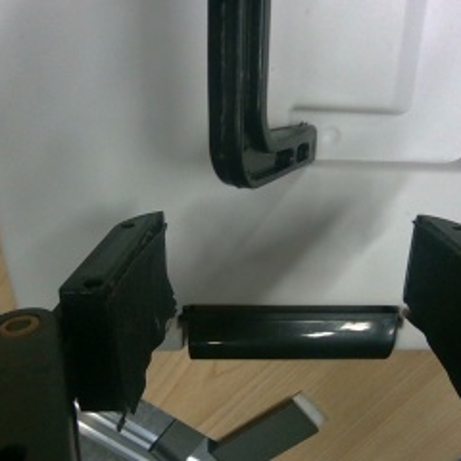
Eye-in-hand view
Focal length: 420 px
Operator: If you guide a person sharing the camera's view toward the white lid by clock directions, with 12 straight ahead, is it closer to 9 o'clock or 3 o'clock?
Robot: 9 o'clock
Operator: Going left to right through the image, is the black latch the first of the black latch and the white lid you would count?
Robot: no
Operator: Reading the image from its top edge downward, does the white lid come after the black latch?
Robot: no
